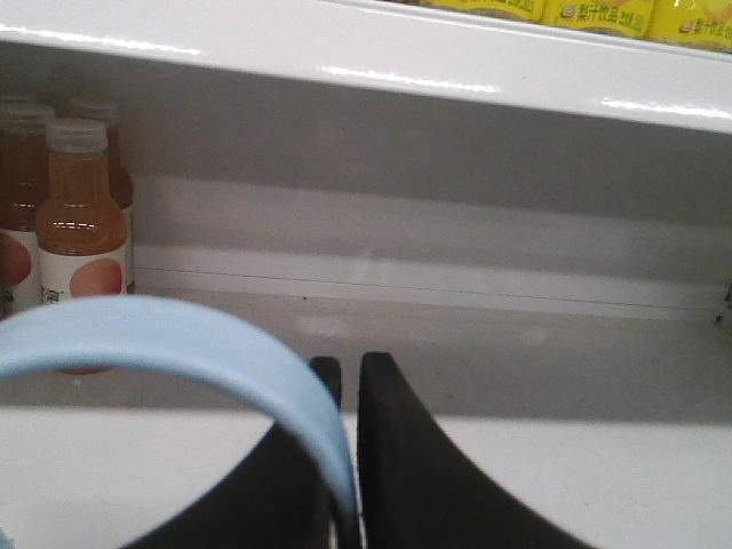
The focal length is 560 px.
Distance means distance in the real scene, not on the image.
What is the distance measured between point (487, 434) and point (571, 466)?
6.5 cm

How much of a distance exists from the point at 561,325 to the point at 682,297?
6.82 inches

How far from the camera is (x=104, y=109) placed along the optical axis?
0.465 metres

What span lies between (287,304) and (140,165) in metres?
0.200

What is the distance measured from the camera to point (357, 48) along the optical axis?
0.747 ft

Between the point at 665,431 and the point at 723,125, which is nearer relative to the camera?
the point at 723,125

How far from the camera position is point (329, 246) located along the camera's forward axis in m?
0.600

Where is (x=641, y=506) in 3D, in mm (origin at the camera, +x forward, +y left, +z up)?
(408, -208, -187)

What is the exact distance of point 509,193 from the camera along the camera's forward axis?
0.602m

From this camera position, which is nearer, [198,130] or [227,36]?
[227,36]

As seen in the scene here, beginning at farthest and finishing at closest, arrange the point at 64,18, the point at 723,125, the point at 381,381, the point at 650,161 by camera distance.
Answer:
the point at 650,161 > the point at 723,125 > the point at 64,18 > the point at 381,381

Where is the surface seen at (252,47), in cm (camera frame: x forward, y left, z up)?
(22.0, 3.9, 7.8)

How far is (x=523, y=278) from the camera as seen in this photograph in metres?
0.653

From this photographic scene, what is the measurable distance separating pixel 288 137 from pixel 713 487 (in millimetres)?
459

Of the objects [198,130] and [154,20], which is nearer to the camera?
[154,20]

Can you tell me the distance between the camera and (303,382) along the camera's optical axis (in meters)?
0.093

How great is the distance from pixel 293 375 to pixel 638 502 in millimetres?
420

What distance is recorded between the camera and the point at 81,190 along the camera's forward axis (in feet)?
1.381

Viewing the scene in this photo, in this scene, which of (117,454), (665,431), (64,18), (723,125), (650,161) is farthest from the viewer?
(650,161)

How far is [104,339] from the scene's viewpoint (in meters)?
0.084

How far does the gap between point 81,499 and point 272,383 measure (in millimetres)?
333

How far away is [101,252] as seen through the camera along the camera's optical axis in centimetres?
43.1

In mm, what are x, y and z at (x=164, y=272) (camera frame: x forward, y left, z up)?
(588, 196, -26)
